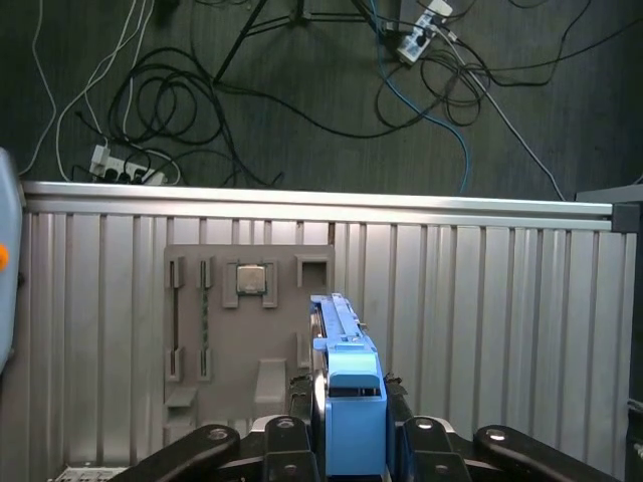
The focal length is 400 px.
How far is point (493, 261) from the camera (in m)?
0.522
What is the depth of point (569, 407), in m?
0.533
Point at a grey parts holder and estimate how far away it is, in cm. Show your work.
Pixel: (237, 300)
Opposite edges: (249, 246), (249, 419)
Size in the image = 419 - 246 = 173 px
Real size: about 21.5 cm
Depth = focal length * real size / size in the image = 400 * 21.5 / 173 = 49.7 cm
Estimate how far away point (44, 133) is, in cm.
127.5
